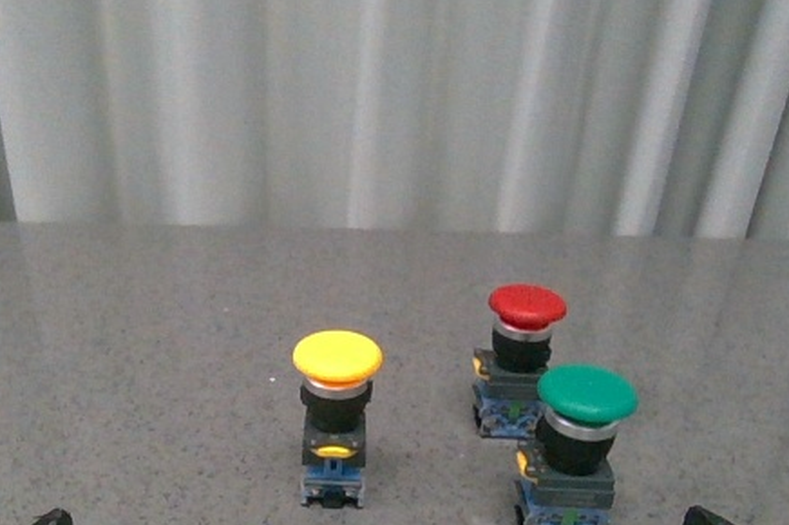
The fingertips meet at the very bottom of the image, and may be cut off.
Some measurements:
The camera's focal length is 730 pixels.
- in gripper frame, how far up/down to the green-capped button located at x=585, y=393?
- Shift 7.5 cm down.
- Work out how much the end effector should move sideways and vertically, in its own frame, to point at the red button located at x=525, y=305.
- It's 10.1 cm right and 8.0 cm down in the gripper's frame.
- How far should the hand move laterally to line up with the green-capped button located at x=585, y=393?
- Around 9.9 cm right.
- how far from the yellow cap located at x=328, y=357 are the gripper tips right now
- Around 20.8 cm, I'd say.
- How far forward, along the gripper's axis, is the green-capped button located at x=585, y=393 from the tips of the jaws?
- About 15.4 cm, forward only.
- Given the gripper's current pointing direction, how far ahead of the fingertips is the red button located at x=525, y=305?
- Roughly 24.5 cm ahead of the tips.
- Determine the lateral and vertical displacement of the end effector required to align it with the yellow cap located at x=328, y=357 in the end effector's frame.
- To center the yellow cap located at x=328, y=357 on the tool axis, the gripper moves 0.3 cm right and 8.0 cm down.
